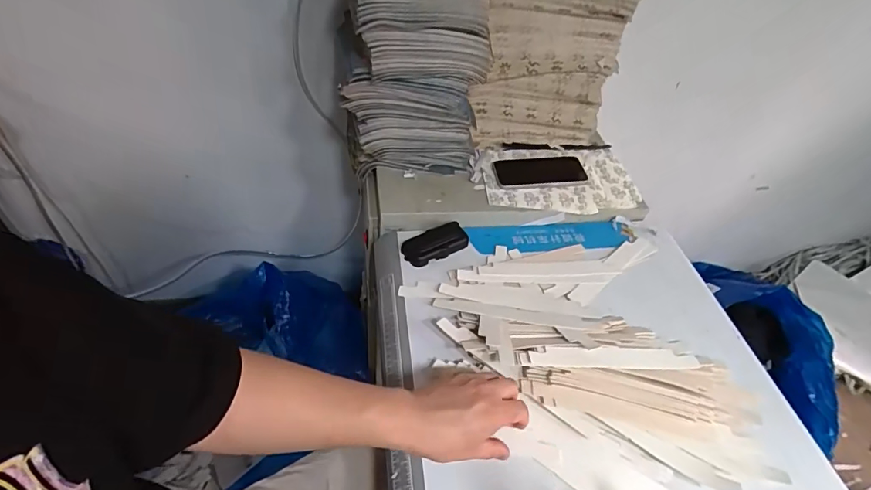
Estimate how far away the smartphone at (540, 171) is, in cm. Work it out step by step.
Edge pixels: (494, 174), (584, 169)
Actual span across the view ~ 16.6 cm
Apparent span = sqrt((584 - 494)**2 + (174 - 169)**2) = 90 px
Focal length ~ 450 px
Distance = focal length * actual span / apparent span = 450 * 16.6 / 90 = 83.0 cm
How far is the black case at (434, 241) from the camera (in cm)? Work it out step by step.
Edge pixels: (404, 259), (464, 230)
Actual span across the view ~ 10.8 cm
Apparent span = sqrt((464 - 404)**2 + (259 - 230)**2) = 67 px
Distance = focal length * actual span / apparent span = 450 * 10.8 / 67 = 72.5 cm
